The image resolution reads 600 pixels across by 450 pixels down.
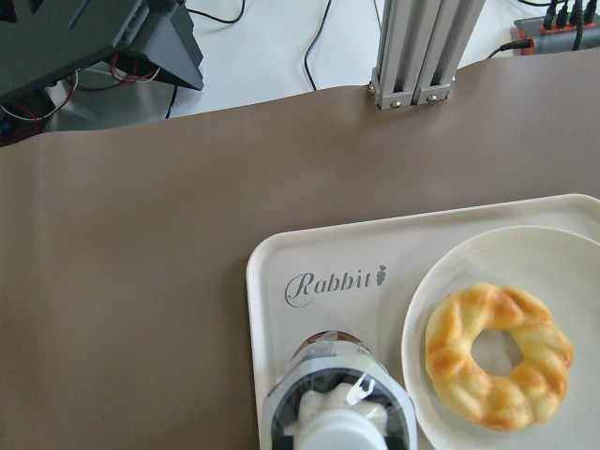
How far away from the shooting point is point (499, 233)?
335 millimetres

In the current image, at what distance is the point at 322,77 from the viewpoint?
533mm

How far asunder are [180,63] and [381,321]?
1.142 ft

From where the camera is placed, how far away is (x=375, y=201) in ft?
1.242

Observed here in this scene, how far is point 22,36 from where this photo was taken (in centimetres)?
43.6

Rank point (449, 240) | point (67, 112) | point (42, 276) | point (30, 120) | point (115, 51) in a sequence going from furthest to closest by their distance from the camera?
point (67, 112), point (30, 120), point (115, 51), point (42, 276), point (449, 240)

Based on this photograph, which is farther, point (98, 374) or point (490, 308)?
point (98, 374)

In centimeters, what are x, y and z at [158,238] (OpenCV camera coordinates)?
(-12.8, 1.3, 39.0)

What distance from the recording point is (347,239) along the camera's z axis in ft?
1.217

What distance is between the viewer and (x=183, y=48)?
1.564 ft

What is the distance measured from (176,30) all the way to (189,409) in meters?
0.375

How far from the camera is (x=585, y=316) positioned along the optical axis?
33.3cm

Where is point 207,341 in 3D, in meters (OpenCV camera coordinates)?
(-0.078, 0.099, 0.362)

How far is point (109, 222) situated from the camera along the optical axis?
1.305 feet

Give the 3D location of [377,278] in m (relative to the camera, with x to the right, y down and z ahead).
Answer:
(0.063, 0.046, 0.360)

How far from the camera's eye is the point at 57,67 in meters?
0.414

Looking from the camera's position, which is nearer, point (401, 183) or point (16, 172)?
point (401, 183)

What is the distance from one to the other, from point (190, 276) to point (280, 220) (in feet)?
0.302

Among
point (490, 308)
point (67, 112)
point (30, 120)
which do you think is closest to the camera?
point (490, 308)

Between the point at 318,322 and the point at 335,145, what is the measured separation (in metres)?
0.158

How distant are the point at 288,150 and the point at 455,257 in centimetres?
17.3

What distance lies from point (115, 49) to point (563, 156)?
16.62 inches

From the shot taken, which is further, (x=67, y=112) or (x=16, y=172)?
(x=67, y=112)
